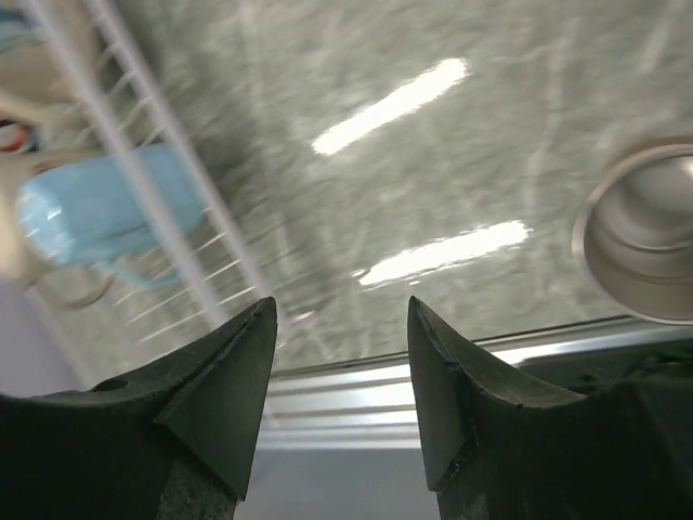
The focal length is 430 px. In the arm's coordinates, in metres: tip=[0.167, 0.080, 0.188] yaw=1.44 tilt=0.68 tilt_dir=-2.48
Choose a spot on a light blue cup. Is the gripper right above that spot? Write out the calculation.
Light blue cup: pixel (80, 216)
Going straight down, the gripper lands at: (483, 191)
Gap right in the image ~ -0.231 m
Gap up in the image ~ -0.012 m
Image right, in the arm's axes = (cos(yaw), sin(yaw)) = (cos(1.44), sin(1.44)) = (0.130, 0.991)
Image up, in the arm's axes = (-sin(yaw), cos(yaw)) = (-0.991, 0.130)
Move = gap right * image right + gap up * image up = -0.231 * (0.130, 0.991) + (-0.012) * (-0.991, 0.130) = (-0.018, -0.230) m
Target = tip + move = (0.167, 0.080) + (-0.018, -0.230) = (0.149, -0.150) m
Distance to move = sqrt((-0.018)**2 + (-0.230)**2) = 0.231 m
Lined up (within 0.02 m)? 0.231 >= 0.02, so no
